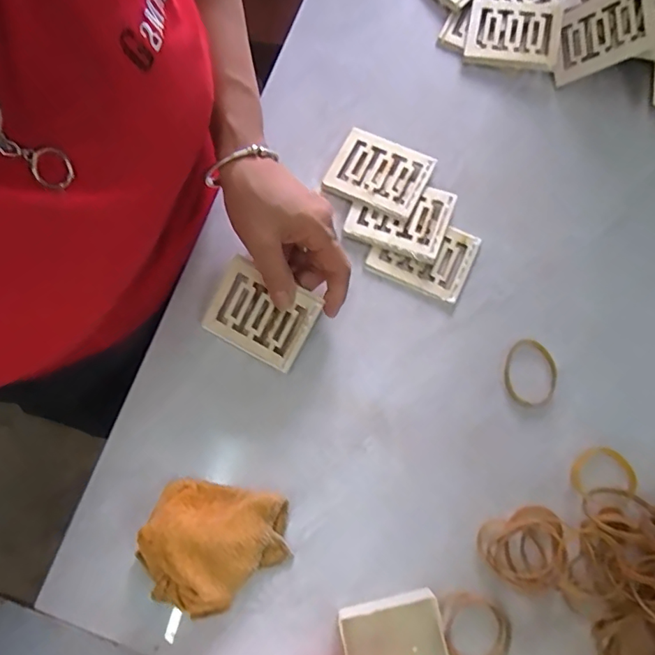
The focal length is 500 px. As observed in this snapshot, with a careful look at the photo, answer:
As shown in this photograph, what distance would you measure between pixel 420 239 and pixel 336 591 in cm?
27.7

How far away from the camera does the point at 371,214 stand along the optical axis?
415 millimetres

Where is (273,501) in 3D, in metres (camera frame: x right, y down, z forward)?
(-0.039, 0.125, 0.359)

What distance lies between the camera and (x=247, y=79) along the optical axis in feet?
1.137

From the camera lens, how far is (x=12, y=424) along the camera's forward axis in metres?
1.026

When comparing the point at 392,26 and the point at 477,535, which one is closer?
the point at 477,535

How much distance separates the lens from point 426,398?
395 millimetres

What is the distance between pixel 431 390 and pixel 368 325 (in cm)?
7.3

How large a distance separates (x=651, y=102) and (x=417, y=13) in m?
0.223

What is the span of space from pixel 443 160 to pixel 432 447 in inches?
9.65

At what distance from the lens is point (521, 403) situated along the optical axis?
1.282 ft

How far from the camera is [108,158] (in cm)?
25.8

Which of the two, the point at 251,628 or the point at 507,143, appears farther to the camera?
the point at 507,143

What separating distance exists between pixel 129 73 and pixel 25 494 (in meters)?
1.028

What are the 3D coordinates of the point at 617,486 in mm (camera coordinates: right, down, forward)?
(217, 119, 372)

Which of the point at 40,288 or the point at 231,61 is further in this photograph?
the point at 231,61

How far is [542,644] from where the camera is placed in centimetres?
34.9

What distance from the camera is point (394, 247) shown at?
16.10 inches

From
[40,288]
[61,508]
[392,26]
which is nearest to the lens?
[40,288]

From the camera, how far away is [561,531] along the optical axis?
14.16 inches

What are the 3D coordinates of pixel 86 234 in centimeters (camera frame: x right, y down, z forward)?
(-13.0, -5.0, 26.8)

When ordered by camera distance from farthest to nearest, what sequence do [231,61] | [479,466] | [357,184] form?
1. [357,184]
2. [479,466]
3. [231,61]

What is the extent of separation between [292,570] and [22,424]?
89.9cm
